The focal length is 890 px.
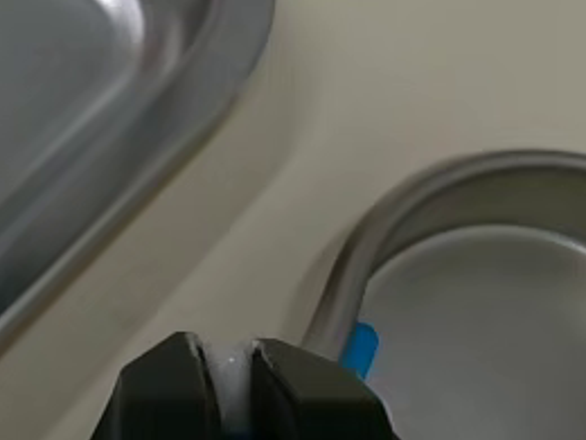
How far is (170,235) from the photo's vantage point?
0.176 meters

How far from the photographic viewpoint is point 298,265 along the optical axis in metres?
0.179

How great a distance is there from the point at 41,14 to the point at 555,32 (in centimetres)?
12.4

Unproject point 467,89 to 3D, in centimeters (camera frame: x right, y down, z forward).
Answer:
(3.9, -3.0, 21.3)

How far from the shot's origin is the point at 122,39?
0.196m

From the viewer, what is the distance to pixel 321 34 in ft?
0.693

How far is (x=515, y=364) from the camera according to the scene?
0.179 m

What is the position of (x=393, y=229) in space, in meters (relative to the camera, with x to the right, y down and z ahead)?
(0.018, 0.002, 0.170)

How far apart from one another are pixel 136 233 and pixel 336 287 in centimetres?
4.3

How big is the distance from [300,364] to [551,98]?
0.147 m

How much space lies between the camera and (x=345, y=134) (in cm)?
19.9

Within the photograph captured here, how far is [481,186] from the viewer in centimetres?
18.3

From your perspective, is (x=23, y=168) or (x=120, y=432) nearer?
(x=120, y=432)

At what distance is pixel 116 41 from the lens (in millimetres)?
196

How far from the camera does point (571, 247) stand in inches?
7.44

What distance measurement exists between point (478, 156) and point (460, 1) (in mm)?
60

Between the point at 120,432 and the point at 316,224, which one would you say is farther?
the point at 316,224

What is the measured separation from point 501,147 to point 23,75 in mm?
107

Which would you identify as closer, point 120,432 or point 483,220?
point 120,432

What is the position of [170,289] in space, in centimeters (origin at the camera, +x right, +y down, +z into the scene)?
(-2.5, 1.4, 17.1)

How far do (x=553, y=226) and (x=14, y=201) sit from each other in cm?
10.9
